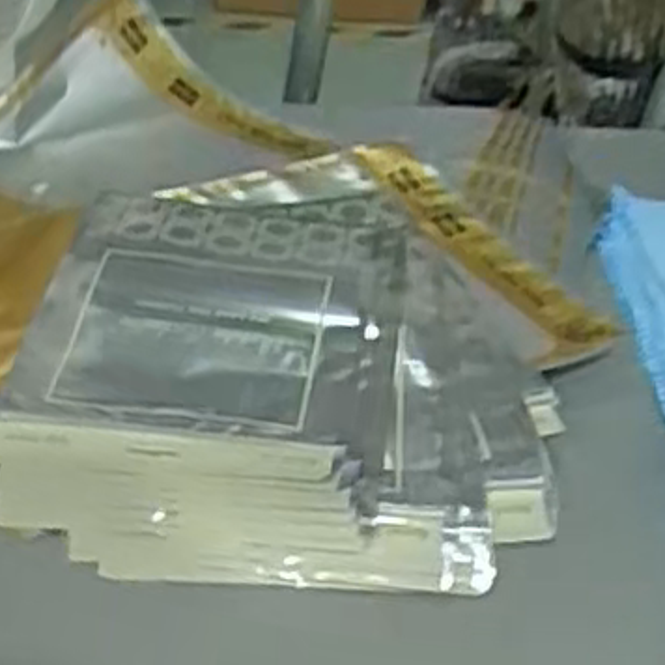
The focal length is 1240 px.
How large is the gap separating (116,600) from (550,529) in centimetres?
20.7

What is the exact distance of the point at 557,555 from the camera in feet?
1.935

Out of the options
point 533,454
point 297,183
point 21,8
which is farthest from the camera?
point 297,183

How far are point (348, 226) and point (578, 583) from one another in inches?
11.28

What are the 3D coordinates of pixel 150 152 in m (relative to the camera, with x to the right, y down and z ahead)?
(-0.125, -0.123, 0.851)

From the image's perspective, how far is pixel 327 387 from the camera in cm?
63.3

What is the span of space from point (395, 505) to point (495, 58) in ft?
3.617

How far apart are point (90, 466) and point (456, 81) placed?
111.3 centimetres

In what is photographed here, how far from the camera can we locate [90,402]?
61.2cm

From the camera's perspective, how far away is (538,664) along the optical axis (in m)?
0.541

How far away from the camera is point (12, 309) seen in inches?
26.75

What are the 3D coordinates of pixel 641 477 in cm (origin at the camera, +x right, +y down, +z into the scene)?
(15.1, 7.2, 62.4)

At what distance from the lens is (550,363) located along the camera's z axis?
0.681 meters

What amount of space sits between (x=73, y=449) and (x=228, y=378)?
100mm

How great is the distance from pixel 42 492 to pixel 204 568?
0.087 metres

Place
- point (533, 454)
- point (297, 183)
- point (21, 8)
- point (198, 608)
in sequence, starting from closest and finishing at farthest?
point (198, 608), point (533, 454), point (21, 8), point (297, 183)

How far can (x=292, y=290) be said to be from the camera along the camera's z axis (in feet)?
2.328

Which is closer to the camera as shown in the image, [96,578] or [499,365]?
[96,578]

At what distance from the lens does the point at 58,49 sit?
0.823 meters

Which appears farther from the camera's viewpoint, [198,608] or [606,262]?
[606,262]

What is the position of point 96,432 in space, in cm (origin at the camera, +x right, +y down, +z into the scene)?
(-11.3, 4.8, 58.6)

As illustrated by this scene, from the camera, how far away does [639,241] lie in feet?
2.831

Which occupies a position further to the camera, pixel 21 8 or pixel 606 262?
pixel 606 262
